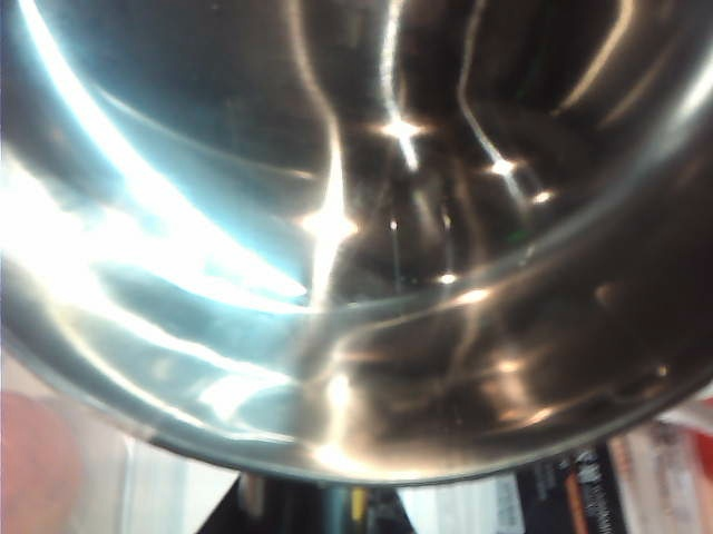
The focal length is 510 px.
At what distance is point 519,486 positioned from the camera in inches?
8.62

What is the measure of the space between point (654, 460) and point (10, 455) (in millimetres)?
279

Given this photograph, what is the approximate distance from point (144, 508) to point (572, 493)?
182 mm

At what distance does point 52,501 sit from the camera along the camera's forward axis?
0.717ft

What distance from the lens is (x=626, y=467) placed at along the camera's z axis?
0.214 metres

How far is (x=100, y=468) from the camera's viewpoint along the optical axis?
0.222 m

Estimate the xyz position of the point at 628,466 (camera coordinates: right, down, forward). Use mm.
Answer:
(112, 85, 215)

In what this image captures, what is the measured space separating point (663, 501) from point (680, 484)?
1.0cm

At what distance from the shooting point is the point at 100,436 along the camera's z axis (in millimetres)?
224

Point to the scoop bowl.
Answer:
(333,246)

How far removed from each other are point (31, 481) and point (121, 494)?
4.0cm

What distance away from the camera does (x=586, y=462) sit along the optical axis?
21.3 cm

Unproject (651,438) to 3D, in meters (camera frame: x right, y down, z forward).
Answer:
(0.124, 0.074, 0.218)

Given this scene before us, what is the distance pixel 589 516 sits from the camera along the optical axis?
20.9 centimetres

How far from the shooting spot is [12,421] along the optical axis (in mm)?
226
